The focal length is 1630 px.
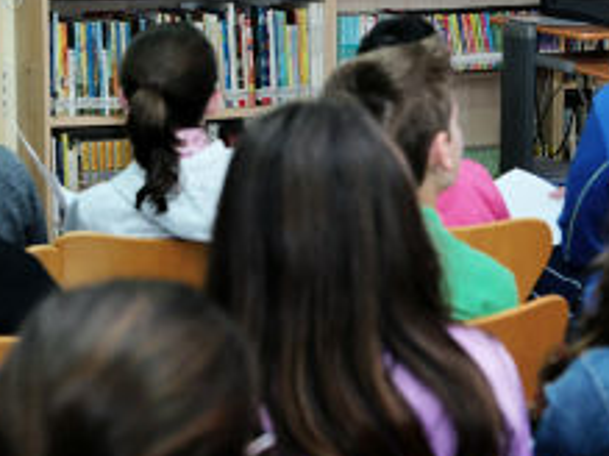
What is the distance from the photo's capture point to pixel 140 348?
3.28 feet

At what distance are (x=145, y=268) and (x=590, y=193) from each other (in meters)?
0.82

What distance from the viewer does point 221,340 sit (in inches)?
41.0

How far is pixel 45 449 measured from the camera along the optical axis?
97 centimetres

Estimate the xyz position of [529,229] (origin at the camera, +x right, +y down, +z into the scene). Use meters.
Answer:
(0.37, 0.00, 2.74)

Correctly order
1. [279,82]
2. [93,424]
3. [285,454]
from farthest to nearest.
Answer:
[279,82]
[285,454]
[93,424]

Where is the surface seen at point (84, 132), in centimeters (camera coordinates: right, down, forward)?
(-74, -32, 545)

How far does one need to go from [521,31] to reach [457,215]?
2.37 m

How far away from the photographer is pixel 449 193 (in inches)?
119

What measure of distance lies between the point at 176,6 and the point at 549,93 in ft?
4.68

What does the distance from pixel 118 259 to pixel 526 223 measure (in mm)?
683

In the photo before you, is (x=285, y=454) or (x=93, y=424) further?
(x=285, y=454)

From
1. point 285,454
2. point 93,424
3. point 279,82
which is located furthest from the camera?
point 279,82

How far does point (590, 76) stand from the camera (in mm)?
5367

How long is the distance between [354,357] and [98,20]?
3.81 metres

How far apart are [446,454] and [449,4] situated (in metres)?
4.40

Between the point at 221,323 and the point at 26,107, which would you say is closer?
the point at 221,323

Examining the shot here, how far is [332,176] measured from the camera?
160 cm

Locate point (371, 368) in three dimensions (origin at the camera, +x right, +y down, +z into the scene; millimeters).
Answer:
(64, 135, 1582)

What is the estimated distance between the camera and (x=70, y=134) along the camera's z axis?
5424 mm

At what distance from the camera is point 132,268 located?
2.74 metres

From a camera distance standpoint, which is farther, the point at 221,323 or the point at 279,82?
the point at 279,82

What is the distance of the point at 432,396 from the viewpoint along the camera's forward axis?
5.33 feet
